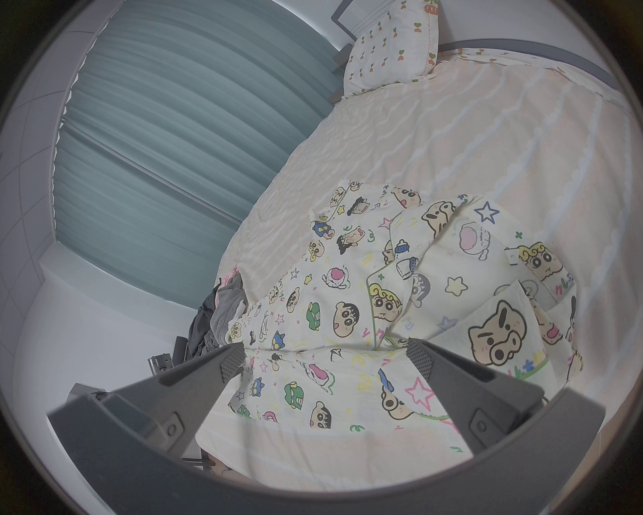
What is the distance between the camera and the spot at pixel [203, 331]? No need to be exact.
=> 67 cm.
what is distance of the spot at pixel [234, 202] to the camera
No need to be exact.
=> 145 cm.
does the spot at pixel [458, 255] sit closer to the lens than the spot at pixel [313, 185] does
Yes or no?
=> Yes.
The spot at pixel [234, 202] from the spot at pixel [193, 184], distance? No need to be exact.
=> 41 cm.
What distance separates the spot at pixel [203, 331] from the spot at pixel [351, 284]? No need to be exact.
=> 77 cm.
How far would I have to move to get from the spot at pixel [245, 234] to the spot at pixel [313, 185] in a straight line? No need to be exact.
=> 70 cm.
